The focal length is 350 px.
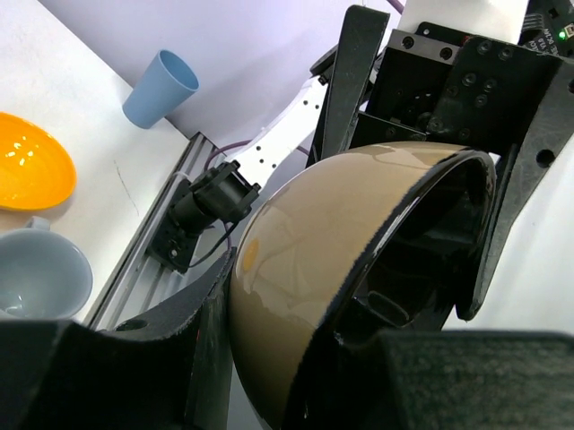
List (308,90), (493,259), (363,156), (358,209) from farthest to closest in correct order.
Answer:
1. (308,90)
2. (493,259)
3. (363,156)
4. (358,209)

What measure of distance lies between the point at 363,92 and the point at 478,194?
76mm

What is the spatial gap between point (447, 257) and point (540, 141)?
0.225 feet

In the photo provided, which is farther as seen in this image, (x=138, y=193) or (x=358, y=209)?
(x=138, y=193)

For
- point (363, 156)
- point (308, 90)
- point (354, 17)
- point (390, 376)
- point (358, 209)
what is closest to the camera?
point (390, 376)

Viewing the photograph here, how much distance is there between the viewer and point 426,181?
0.264ft

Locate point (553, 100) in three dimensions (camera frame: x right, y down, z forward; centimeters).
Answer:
(11.8, -5.2, 15.3)

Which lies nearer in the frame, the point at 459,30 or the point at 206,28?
the point at 459,30

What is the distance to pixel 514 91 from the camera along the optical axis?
0.549 feet

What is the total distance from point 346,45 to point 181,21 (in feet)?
2.01

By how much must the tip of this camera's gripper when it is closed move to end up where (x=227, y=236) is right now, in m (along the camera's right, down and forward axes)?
(-0.095, 0.016, 0.461)

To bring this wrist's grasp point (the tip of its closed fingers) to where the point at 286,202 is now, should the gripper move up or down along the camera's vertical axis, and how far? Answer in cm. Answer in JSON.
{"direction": "up", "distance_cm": 2.2}

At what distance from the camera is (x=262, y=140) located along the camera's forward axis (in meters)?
0.52

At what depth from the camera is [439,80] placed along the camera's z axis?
183mm

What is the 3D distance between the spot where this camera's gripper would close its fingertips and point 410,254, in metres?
0.06

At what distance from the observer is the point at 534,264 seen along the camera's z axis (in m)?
1.06

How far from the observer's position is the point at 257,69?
28.12 inches

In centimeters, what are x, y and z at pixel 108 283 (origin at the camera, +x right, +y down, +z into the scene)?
(-22.2, 8.3, 43.6)

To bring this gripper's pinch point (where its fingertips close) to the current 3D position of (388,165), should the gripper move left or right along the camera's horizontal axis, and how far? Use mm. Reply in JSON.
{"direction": "right", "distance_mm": 32}

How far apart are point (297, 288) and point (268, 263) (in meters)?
0.01

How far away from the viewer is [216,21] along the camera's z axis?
2.169ft

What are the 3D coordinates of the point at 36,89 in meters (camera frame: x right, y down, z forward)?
(-0.361, -0.186, 0.503)

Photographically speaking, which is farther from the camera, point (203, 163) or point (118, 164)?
point (203, 163)

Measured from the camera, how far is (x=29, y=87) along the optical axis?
0.49 meters

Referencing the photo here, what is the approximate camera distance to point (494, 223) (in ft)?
0.49

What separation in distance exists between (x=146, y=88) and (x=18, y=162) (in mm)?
259

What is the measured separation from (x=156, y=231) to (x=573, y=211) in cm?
111.8
